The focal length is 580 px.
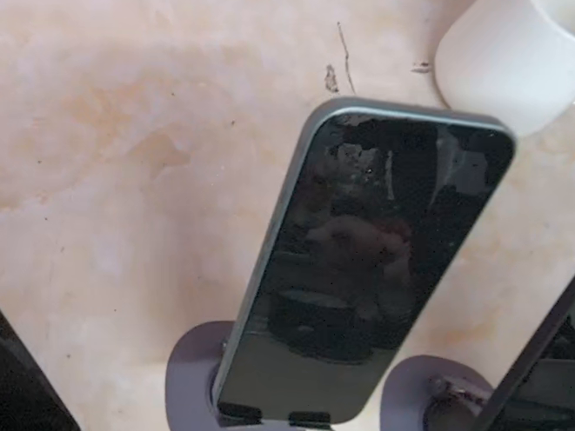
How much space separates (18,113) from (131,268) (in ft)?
0.39

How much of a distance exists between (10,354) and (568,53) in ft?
1.22

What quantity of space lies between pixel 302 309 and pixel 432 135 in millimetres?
76

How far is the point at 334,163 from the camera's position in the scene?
0.20m

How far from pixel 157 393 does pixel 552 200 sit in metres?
0.32

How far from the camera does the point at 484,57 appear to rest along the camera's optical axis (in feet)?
1.46

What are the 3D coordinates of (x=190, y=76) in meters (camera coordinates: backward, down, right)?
(-0.411, -0.088, -0.069)

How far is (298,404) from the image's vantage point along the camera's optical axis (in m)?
0.27

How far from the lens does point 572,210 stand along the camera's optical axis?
48.6 cm

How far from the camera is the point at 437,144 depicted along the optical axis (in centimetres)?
20.9

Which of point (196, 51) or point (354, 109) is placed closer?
point (354, 109)

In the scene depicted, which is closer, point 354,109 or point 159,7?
point 354,109

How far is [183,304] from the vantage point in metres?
0.34

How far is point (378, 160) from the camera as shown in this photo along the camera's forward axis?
0.21 m

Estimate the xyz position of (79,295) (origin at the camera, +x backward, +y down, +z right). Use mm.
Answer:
(-319, 43, -119)

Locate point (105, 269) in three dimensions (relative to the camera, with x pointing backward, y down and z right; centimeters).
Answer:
(-33.1, 3.0, -10.7)

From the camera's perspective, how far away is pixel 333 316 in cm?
24.4

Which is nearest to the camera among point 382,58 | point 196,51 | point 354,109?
point 354,109

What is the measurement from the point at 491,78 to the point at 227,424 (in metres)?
0.29

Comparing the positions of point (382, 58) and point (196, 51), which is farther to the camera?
point (382, 58)

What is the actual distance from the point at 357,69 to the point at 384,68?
2.2 centimetres

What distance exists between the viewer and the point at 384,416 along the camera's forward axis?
14.25 inches

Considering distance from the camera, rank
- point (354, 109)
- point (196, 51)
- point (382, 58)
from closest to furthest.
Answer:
1. point (354, 109)
2. point (196, 51)
3. point (382, 58)
